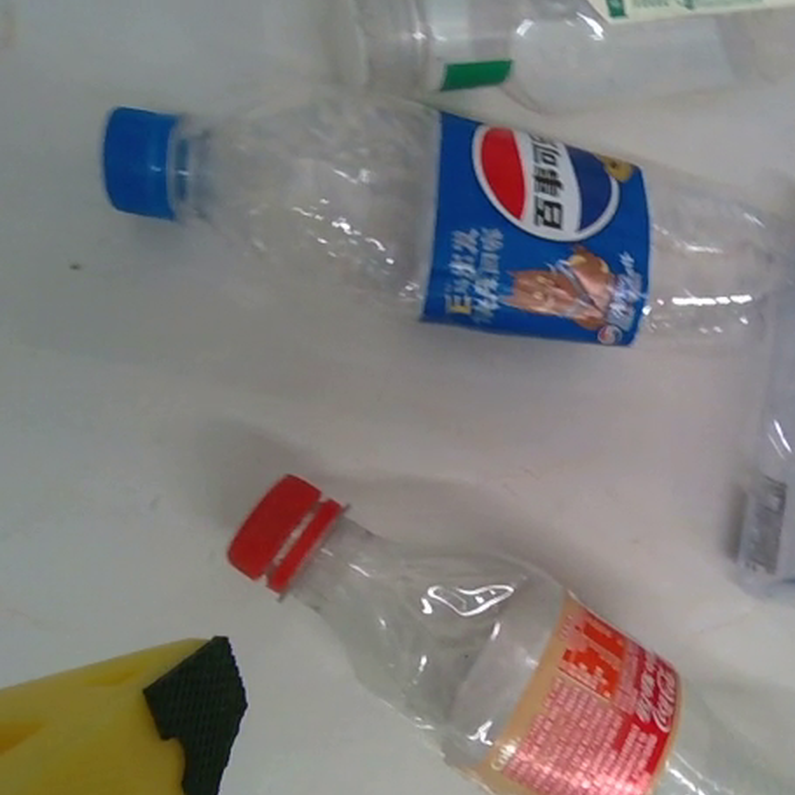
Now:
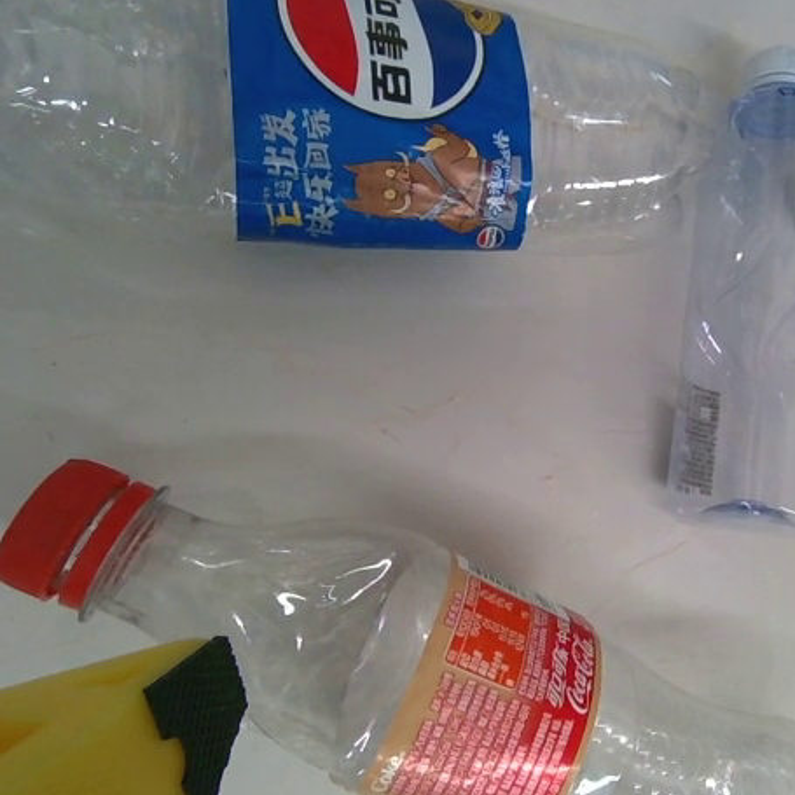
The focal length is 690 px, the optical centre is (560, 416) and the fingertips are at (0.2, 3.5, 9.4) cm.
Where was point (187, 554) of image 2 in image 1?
[359, 560]
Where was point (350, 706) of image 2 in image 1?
[477, 695]
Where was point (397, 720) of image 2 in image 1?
[516, 711]
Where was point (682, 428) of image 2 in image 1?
[753, 513]
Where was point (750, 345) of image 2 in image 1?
out of view
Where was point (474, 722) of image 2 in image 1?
[576, 723]
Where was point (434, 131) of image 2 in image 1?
[576, 251]
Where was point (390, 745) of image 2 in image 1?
[509, 730]
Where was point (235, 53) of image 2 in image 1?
[442, 186]
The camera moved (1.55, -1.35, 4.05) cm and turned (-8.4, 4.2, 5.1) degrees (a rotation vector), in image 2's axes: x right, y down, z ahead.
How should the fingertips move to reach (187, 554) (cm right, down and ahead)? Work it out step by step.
In image 1: (359, 560)
Lens distortion: small
Corrected for the turn = (359, 560) rotated by (8.4, -4.2, -5.1) degrees = (317, 479)
Shift in x = 317 − 187 = 130 px
Pixels from centre = 317 − 560 = -243 px
Depth = (focal length × move right − pixels from centre × move ahead) ÷ shift = (690 × 1.55 − (-243) × 4.05) ÷ 130 = (1069.5 − (-984.15)) ÷ 130 = 2053.65 ÷ 130 = 15.8 cm
Right of the camera = (x − centre x) × depth ÷ focal length = (187 − 560) × 15.8 ÷ 690 = -8.5 cm
Down from the camera = (y − centre y) × depth ÷ focal length = (554 − 416) × 15.8 ÷ 690 = 3.2 cm
Offset = (right, down, depth) − fingertips = (-8.5, 3.2, 15.8) − (0.2, 3.5, 9.4) = (-8.7, -0.3, 6.4) cm
Would the fingertips close on that exact spot? no
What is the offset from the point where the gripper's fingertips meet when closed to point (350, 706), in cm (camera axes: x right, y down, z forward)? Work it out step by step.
In image 1: (477, 695)
Lens distortion: small
Corrected for the turn = (477, 695) rotated by (8.4, -4.2, -5.1) degrees = (450, 593)
Shift in y = 593 − 706 = -113 px
Pixels from centre = 593 − 416 = 177 px
Depth = (focal length × move down − pixels from centre × move ahead) ÷ shift = (690 × (-1.35) − 177 × 4.05) ÷ (-113) = (-931.5 − 716.85) ÷ (-113) = -1648.35 ÷ (-113) = 14.6 cm
Right of the camera = (x − centre x) × depth ÷ focal length = (350 − 560) × 14.6 ÷ 690 = -4.4 cm
Down from the camera = (y − centre y) × depth ÷ focal length = (706 − 416) × 14.6 ÷ 690 = 6.1 cm
Offset = (right, down, depth) − fingertips = (-4.4, 6.1, 14.6) − (0.2, 3.5, 9.4) = (-4.6, 2.6, 5.2) cm
Would the fingertips close on that exact spot? no
